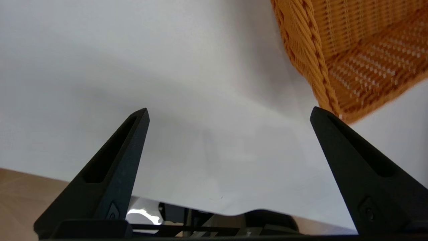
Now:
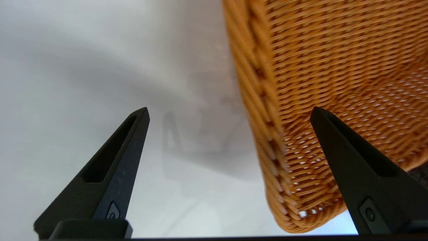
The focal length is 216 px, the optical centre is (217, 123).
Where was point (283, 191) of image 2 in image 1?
[324, 80]
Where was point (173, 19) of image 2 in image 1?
out of view
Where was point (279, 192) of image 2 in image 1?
[322, 81]
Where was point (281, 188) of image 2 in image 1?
[323, 78]
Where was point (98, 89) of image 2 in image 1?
[192, 42]
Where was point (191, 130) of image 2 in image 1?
[250, 73]
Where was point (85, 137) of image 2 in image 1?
[183, 76]
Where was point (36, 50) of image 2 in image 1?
[161, 17]
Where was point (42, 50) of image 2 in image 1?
[164, 17]
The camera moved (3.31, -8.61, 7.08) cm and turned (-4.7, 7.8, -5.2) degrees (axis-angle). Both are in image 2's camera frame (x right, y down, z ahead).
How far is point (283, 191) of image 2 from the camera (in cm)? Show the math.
Match in image 1: (324, 80)
Lens distortion: small
Without the rotation = (324, 80) rotated by (4.7, -7.8, 5.2) degrees = (295, 73)
Parallax in y = 73 - 191 = -118 px
Pixels from centre = 73 - 123 = -50 px
Depth = (focal length * move down - pixels from centre * move ahead) / parallax = (216 * (-8.61) - (-50) * 7.08) / (-118) = (-1859.76 - (-354)) / (-118) = -1505.76 / (-118) = 12.8 cm
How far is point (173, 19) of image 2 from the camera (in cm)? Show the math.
Match in image 1: out of view, so can't triangulate
Estimated depth ~ 14.7 cm
